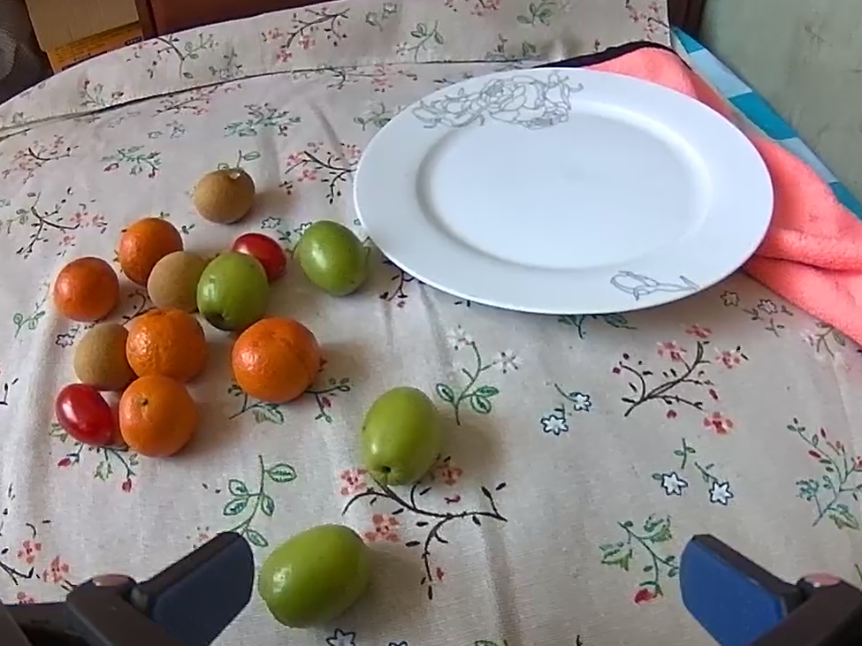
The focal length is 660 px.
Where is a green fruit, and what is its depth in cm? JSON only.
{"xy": [315, 573], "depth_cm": 18.1}
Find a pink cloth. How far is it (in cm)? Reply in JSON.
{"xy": [820, 259], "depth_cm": 26.9}
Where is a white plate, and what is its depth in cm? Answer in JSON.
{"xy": [530, 191], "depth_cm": 31.1}
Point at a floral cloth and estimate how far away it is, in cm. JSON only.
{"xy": [609, 438], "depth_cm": 23.6}
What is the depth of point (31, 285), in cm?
28.8
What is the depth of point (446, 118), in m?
0.346
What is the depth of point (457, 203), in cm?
30.9
